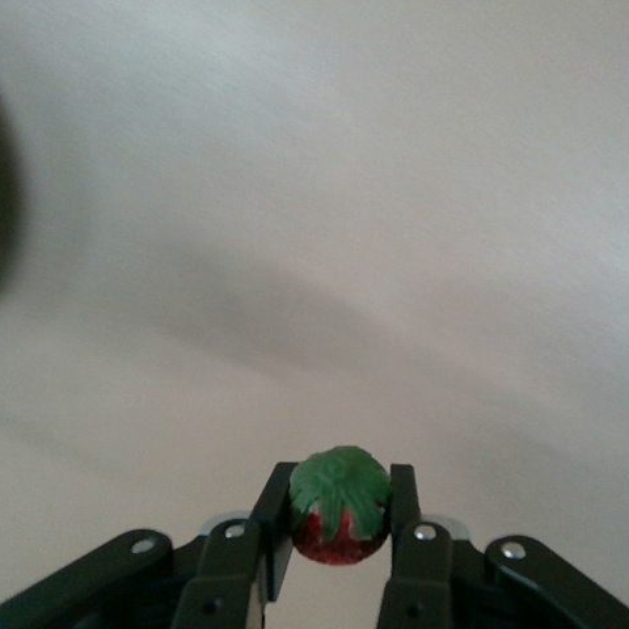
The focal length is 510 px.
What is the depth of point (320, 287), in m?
0.254
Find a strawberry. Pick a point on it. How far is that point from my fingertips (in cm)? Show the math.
Where the fingertips would meet: pixel (343, 512), depth ≈ 16.4 cm
Strawberry: pixel (340, 488), depth ≈ 12.9 cm
Ahead = object depth − fingertip depth = 12.9 − 16.4 = -3.5 cm
Right of the fingertips ≈ 0.1 cm
Down from the fingertips ≈ -2.0 cm
Total distance = √(ahead² + right² + down²) = √((-3.5)² + 0.1² + (-2.0)²) = 4.0 cm
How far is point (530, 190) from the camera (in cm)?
23.5
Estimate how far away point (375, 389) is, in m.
0.264
